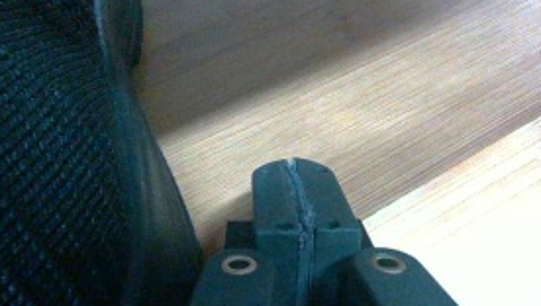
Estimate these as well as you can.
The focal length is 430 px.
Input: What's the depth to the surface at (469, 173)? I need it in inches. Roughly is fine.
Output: Estimated at 5in.
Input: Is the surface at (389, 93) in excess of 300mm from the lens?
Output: no
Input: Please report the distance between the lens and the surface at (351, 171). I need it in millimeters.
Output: Approximately 127mm.
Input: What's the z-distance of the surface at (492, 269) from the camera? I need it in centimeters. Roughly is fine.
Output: I'd estimate 11cm.
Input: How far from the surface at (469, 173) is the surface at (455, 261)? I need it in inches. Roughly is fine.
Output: They're about 1in apart.
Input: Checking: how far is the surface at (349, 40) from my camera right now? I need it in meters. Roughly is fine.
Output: 0.16m from the camera.
